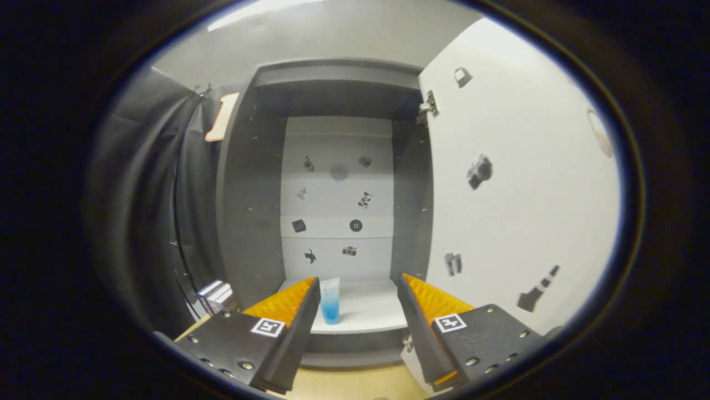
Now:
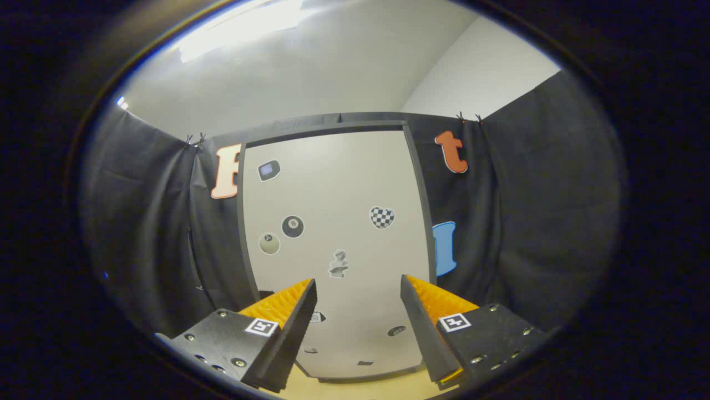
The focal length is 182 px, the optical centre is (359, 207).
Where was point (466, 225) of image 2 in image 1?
hidden
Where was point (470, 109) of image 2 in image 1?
hidden
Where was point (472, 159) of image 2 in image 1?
hidden
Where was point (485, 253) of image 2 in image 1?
hidden
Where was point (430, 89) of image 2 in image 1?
hidden
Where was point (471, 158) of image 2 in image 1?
hidden
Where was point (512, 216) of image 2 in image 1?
hidden
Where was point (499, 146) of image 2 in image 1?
hidden
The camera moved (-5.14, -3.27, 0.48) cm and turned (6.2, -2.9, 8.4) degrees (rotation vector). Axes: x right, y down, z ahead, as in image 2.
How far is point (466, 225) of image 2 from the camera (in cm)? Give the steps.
Same point in image 1: hidden, so can't triangulate
Estimated depth ≈ 69.1 cm
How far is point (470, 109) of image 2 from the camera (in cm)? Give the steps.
Same point in image 1: hidden, so can't triangulate
Estimated depth ≈ 110.4 cm
